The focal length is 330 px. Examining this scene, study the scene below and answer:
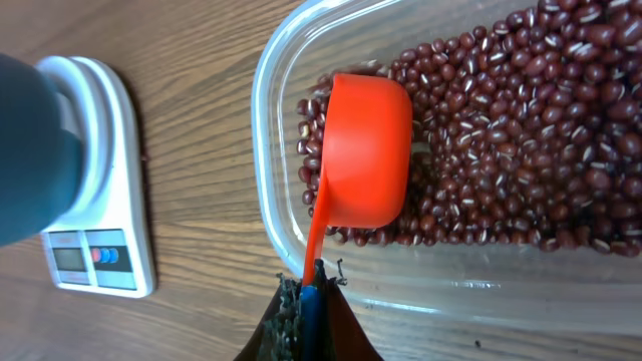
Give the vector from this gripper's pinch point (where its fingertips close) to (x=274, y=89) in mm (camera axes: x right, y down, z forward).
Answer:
(-18, -71, 38)

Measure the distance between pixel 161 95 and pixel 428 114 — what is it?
0.23 m

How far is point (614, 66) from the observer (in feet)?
0.35

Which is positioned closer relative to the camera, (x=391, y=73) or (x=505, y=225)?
(x=505, y=225)

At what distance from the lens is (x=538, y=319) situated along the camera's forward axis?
15.1 centimetres

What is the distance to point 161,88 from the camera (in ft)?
0.90

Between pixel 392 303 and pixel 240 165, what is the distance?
0.450 ft

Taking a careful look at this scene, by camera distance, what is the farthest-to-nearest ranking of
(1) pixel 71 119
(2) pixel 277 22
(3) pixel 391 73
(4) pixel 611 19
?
(1) pixel 71 119, (2) pixel 277 22, (3) pixel 391 73, (4) pixel 611 19

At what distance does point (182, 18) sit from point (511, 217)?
270 millimetres

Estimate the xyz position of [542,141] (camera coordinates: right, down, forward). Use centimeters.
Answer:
(8.6, -1.4, 12.4)

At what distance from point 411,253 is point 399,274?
0.049 feet

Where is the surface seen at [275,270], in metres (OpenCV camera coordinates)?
(-0.030, 0.063, 0.223)

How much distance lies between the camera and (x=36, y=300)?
401mm

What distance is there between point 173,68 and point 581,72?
26.8 centimetres

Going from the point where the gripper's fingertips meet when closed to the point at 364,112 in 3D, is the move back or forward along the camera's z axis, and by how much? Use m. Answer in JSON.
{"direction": "forward", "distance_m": 0.023}

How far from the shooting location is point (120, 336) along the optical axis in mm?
316

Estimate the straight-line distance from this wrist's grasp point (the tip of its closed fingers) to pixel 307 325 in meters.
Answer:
0.02

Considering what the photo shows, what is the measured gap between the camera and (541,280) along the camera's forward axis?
0.15 meters

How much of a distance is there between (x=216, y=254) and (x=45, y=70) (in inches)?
8.65

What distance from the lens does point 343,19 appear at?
0.12 meters

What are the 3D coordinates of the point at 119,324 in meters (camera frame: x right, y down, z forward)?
(-0.195, 0.143, 0.316)

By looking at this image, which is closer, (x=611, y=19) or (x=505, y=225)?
(x=611, y=19)

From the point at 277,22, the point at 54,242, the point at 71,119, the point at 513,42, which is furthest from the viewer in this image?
the point at 54,242

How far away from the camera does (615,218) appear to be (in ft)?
0.35

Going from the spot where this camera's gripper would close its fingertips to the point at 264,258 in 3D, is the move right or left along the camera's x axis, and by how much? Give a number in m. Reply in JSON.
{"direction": "left", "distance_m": 0.038}

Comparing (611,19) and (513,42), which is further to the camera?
(513,42)

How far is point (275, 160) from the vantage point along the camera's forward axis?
0.14 metres
